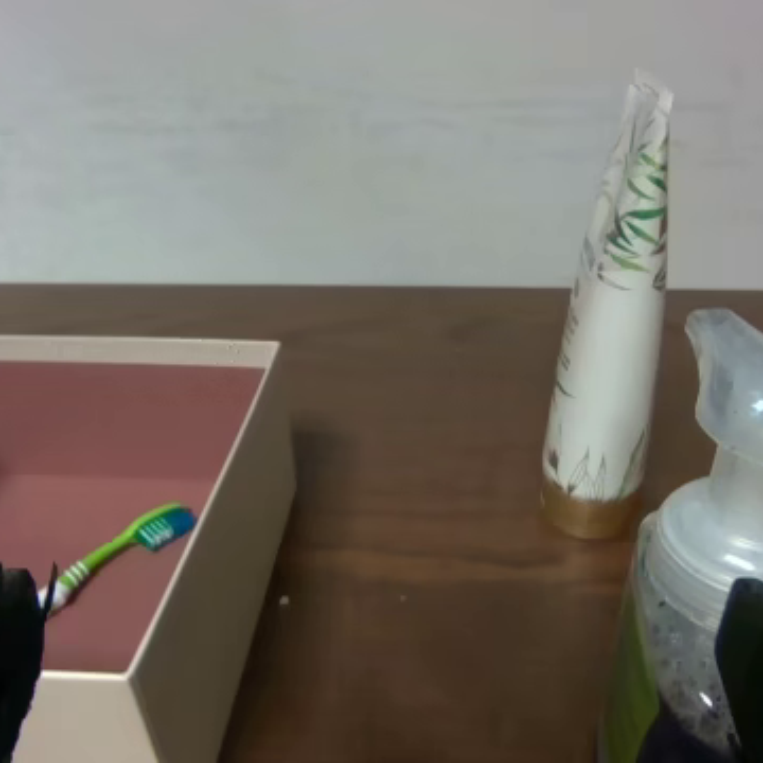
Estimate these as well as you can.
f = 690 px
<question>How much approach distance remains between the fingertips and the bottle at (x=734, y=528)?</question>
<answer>6.0cm forward.</answer>
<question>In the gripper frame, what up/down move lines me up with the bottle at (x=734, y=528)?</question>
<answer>2.8cm down.</answer>
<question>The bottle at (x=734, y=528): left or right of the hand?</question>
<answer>right</answer>
